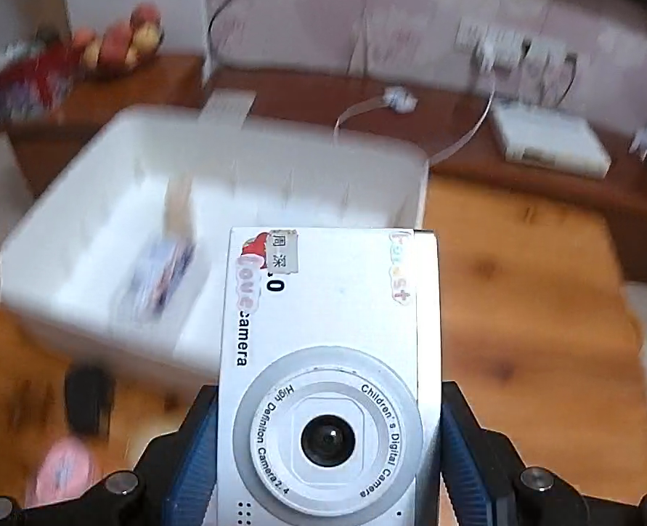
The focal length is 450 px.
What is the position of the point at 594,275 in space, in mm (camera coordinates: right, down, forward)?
(290, 12, 418)

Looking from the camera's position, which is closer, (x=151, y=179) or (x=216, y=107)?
(x=151, y=179)

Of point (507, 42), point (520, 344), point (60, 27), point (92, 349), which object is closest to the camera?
point (92, 349)

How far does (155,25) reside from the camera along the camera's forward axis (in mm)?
1017

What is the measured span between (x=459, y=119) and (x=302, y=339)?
3.820 ft

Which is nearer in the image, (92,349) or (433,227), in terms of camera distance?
(92,349)

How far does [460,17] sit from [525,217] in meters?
0.889

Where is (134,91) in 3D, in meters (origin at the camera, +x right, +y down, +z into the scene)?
(-0.457, -0.417, 0.962)

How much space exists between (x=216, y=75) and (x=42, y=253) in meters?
1.074

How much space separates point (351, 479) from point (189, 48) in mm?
1293

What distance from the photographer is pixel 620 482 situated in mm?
273

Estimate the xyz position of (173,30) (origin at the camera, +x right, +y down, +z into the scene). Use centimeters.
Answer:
(-42.1, -65.6, 109.0)

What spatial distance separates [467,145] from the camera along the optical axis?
1054 mm

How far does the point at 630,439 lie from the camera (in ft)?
0.978

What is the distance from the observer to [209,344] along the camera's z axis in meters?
0.343

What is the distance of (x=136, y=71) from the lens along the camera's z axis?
1036 mm

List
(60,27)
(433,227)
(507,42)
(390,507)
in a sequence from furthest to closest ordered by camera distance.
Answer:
1. (60,27)
2. (507,42)
3. (433,227)
4. (390,507)

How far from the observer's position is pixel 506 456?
8.0 centimetres

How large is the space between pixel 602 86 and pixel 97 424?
149.9 cm

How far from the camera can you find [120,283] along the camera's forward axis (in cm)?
37.7

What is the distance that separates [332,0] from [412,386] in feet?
4.085

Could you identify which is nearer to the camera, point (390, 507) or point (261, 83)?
point (390, 507)

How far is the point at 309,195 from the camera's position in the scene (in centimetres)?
44.1
